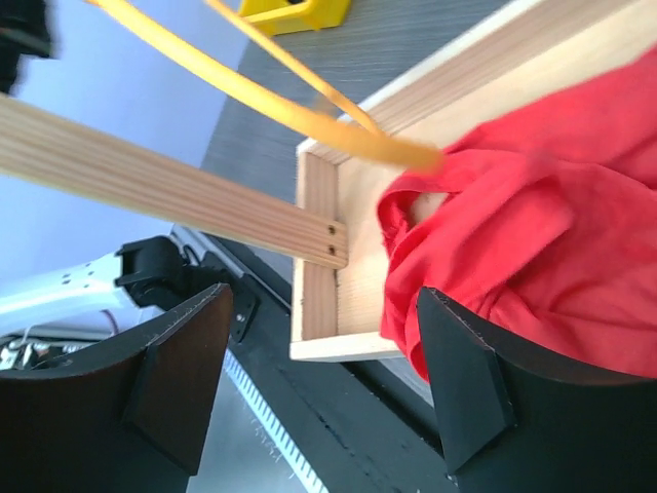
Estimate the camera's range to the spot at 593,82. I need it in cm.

23.9

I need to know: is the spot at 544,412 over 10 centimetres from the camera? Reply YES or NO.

NO

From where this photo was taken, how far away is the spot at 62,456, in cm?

6.1

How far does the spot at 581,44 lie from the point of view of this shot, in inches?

11.2

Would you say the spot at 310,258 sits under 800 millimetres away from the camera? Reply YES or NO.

YES

